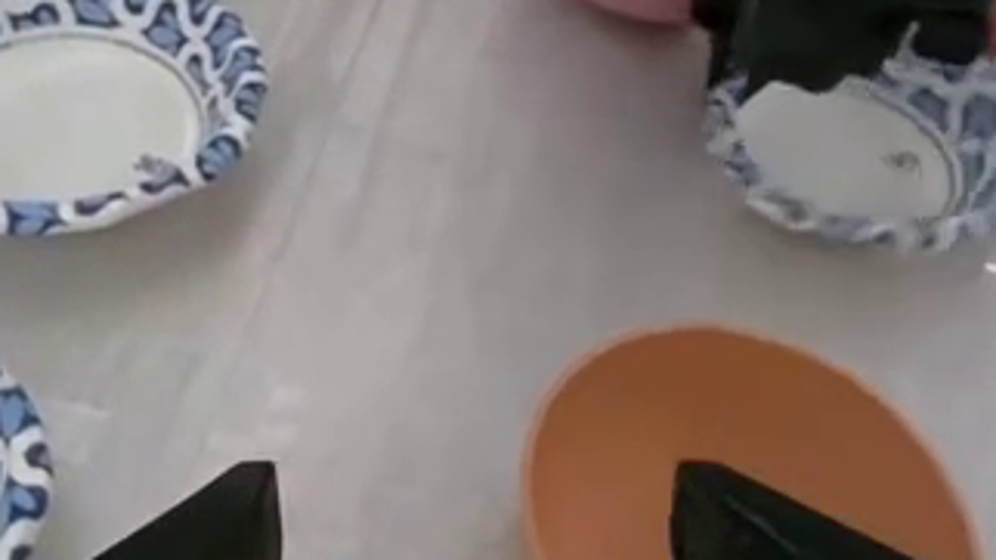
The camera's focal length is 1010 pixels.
Left or right: which way must the jaws travel to line up with the orange bowl seen at (678, 394)? Right.
Distance the end effector must still advance to draw level with the orange bowl seen at (678, 394)? 0.264 m.
